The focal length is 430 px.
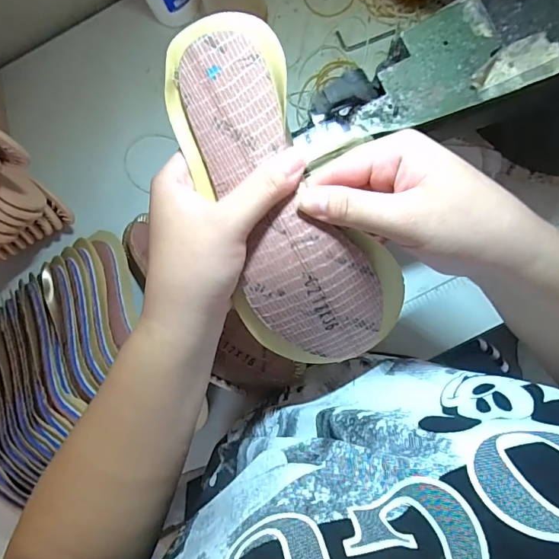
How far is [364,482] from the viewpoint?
0.702 ft

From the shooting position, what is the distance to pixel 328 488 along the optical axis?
212mm

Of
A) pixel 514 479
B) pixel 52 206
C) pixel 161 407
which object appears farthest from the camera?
pixel 52 206

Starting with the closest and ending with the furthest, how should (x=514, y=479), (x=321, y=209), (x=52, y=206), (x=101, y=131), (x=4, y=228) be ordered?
(x=514, y=479), (x=321, y=209), (x=4, y=228), (x=52, y=206), (x=101, y=131)

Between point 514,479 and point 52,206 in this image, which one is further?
point 52,206

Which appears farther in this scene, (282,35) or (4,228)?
(282,35)

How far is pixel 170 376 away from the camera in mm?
253

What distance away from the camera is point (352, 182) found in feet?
0.789

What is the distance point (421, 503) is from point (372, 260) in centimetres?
13.5

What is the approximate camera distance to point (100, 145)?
0.683 m

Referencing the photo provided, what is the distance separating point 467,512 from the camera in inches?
6.78

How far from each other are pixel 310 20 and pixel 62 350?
438 millimetres

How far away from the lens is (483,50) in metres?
0.271

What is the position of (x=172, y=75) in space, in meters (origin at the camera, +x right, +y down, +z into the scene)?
(-0.061, -0.117, 0.245)

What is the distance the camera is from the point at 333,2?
0.464 m

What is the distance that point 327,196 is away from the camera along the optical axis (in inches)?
9.40

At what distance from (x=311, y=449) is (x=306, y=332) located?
7.6 cm

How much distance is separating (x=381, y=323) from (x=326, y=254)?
0.255 ft

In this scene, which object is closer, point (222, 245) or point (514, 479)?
point (514, 479)

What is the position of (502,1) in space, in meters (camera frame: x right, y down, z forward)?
(0.141, -0.176, 0.271)

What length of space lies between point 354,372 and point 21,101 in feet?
1.870

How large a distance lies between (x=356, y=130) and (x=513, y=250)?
121 mm

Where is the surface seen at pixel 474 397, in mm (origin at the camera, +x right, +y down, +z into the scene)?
(116, 70, 254)
